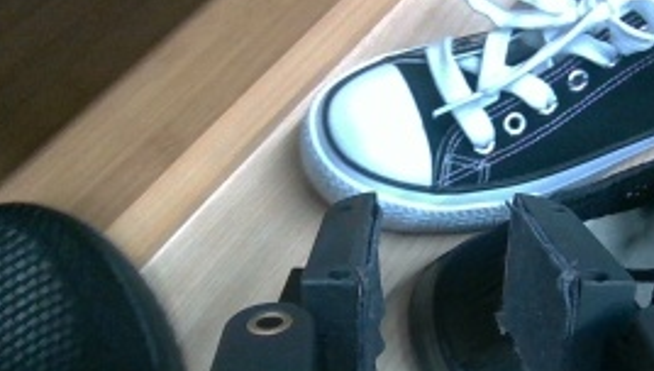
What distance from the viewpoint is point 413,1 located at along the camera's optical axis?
0.30 m

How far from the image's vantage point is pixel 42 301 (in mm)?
189

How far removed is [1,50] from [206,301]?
17.3 centimetres

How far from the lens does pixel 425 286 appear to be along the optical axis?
0.21 m

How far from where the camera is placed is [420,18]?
0.30 metres

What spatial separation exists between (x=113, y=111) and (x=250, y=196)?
82 mm

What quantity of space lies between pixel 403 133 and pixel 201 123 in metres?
0.11

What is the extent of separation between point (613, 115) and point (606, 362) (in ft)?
0.58

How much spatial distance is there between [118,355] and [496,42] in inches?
7.42

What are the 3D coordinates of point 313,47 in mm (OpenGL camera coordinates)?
(-6, 72, -287)

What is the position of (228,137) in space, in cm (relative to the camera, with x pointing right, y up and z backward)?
(-4.7, 2.2, -26.7)

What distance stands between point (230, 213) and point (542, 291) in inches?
7.56

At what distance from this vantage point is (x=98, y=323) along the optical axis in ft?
0.65

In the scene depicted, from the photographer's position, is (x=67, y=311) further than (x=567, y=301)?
Yes

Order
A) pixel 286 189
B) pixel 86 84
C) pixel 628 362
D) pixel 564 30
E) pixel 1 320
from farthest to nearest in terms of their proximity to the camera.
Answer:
pixel 86 84
pixel 286 189
pixel 564 30
pixel 1 320
pixel 628 362

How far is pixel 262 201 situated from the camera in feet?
0.85

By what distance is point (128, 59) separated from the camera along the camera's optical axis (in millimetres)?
292

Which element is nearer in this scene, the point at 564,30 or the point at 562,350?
the point at 562,350

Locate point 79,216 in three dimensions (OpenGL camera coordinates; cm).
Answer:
(-11.2, -1.5, -25.8)

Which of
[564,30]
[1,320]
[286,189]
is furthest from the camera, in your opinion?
[286,189]

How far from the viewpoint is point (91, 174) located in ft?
0.87

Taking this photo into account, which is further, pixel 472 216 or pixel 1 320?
pixel 472 216

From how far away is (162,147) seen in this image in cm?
26.9
